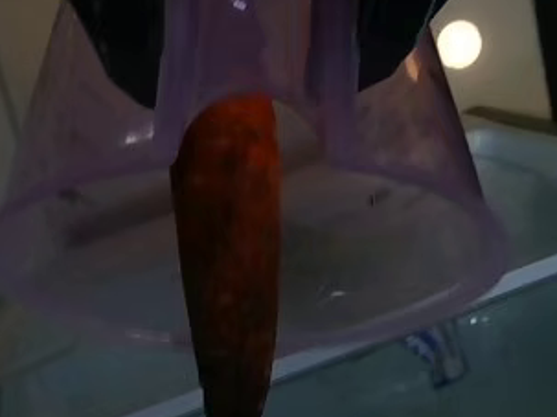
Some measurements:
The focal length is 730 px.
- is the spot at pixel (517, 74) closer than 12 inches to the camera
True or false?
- false
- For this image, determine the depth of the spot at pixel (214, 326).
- 4.3 inches
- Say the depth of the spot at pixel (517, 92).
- 30.2 inches
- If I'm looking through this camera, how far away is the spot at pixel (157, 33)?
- 3.2 inches
